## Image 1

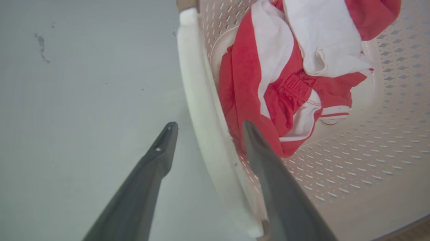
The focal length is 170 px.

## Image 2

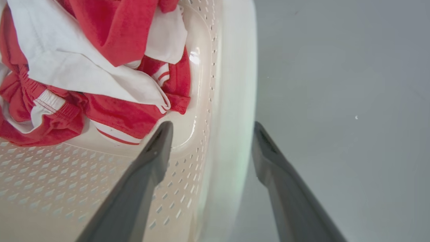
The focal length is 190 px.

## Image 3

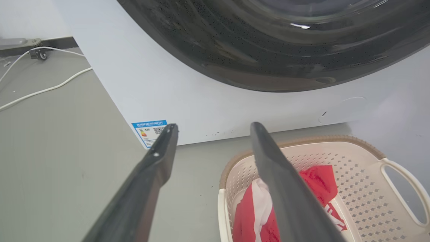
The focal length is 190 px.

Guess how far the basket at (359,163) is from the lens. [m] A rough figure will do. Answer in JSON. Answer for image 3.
{"estimate_m": 0.34}
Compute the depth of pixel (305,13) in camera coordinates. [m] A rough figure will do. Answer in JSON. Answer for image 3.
{"estimate_m": 0.24}
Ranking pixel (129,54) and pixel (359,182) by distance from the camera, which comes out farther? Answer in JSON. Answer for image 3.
{"estimate": "pixel (359,182)"}
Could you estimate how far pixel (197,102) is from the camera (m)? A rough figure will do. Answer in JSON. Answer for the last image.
{"estimate_m": 0.35}
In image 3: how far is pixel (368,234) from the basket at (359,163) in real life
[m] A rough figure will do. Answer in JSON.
{"estimate_m": 0.14}
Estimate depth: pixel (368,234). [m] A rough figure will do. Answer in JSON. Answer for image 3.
{"estimate_m": 0.33}
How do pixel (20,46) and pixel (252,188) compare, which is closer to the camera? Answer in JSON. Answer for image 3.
{"estimate": "pixel (252,188)"}
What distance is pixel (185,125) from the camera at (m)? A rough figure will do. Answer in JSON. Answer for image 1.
{"estimate_m": 0.25}
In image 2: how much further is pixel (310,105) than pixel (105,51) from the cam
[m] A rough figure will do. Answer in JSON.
{"estimate_m": 0.07}
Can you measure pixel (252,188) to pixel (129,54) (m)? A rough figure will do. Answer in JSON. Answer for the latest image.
{"estimate_m": 0.31}
